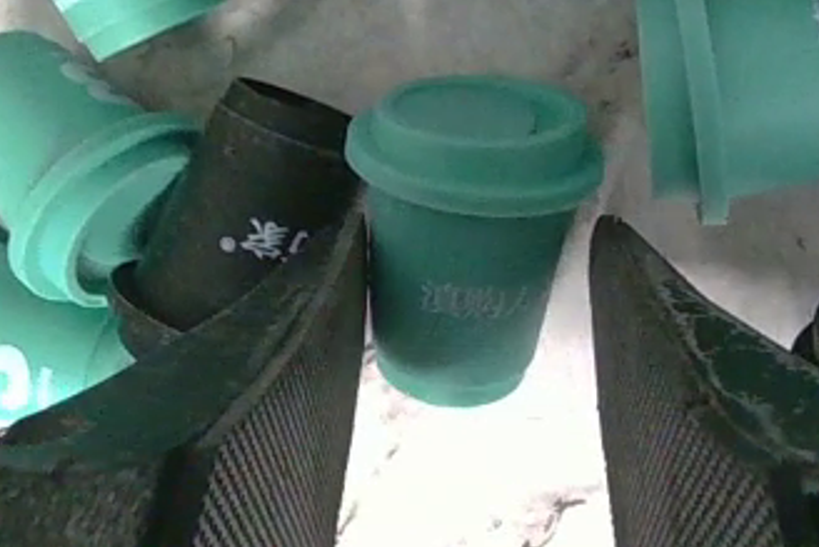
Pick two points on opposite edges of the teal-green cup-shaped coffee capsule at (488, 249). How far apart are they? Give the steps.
Actual span ≈ 4.7 cm
Edges: (463, 75), (509, 393)
Span in the image = sqrt((509 - 463)^2 + (393 - 75)^2) = 321 px
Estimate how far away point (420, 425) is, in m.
0.170
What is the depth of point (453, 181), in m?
0.124
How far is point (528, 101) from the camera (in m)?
0.141
